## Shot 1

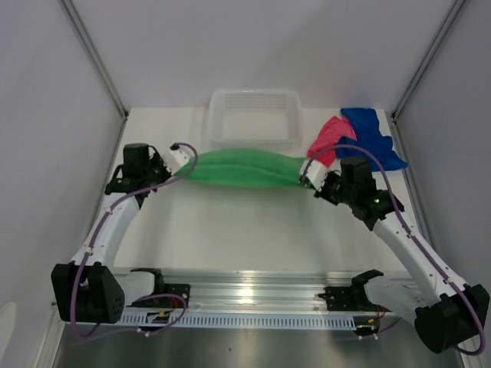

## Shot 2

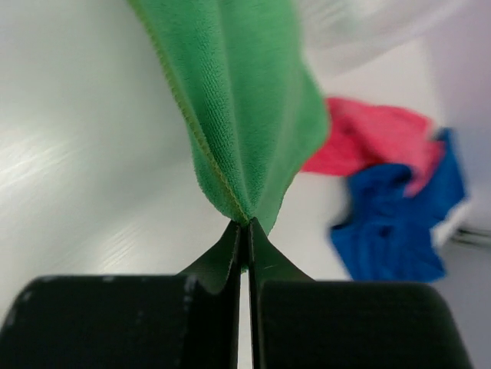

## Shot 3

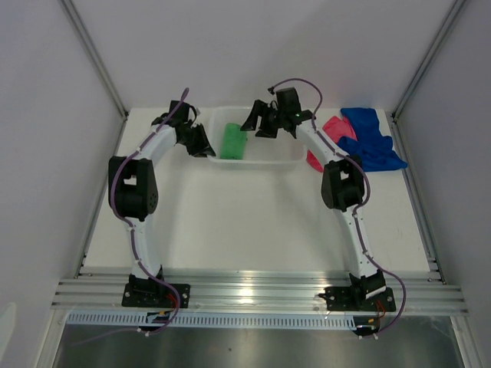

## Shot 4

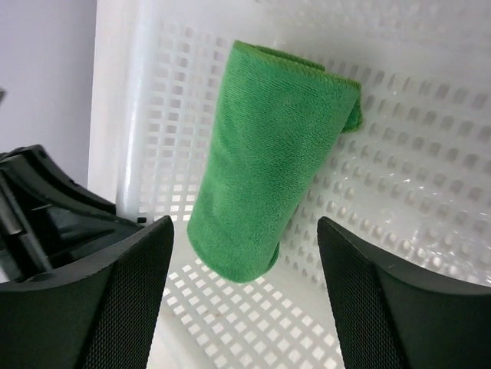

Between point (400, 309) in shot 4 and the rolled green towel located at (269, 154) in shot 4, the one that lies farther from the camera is the rolled green towel located at (269, 154) in shot 4.
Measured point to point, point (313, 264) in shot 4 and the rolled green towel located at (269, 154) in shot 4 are 116 mm apart.
